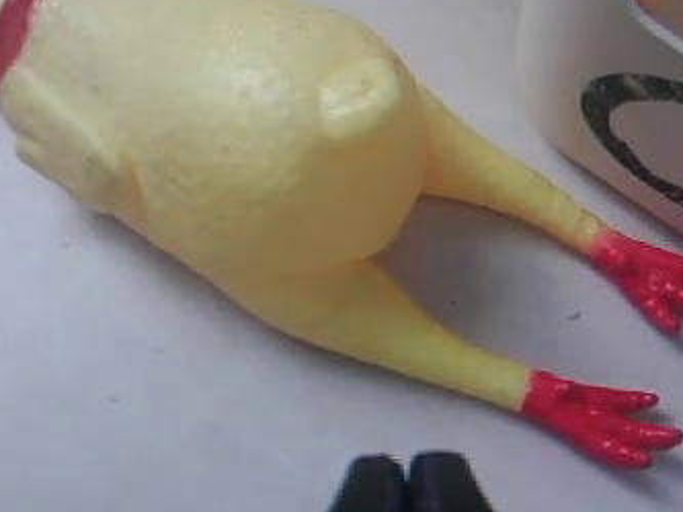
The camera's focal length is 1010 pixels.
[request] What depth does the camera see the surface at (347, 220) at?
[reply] Approx. 27.2 cm.
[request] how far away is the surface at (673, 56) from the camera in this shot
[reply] Approx. 24.5 cm.
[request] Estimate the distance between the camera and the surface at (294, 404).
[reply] Approx. 30.5 cm.
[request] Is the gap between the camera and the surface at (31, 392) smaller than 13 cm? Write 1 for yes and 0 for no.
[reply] 0
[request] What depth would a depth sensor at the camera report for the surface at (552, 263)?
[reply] Approx. 32.0 cm.
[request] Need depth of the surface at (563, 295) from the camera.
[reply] Approx. 31.6 cm.
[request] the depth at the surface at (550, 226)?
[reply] Approx. 31.5 cm.
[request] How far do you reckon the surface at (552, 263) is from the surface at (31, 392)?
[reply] Approx. 16.4 cm.
